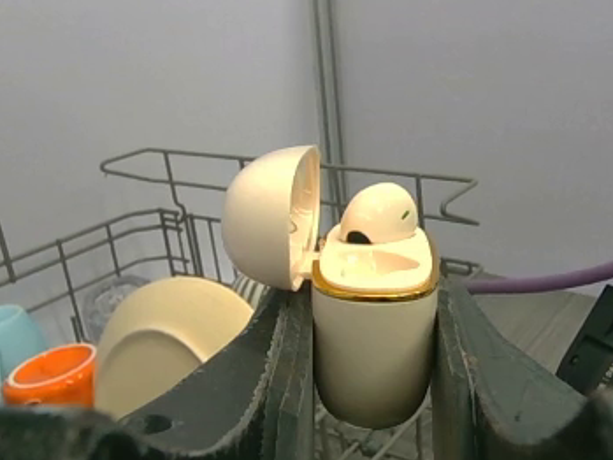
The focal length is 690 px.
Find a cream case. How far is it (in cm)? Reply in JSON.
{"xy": [373, 273], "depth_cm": 11.7}
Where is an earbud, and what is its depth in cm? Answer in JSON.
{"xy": [380, 213], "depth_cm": 13.1}
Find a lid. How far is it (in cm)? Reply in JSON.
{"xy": [271, 213], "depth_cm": 12.0}
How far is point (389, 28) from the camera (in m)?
1.001
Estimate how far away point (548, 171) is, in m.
0.908
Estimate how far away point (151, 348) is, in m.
0.445
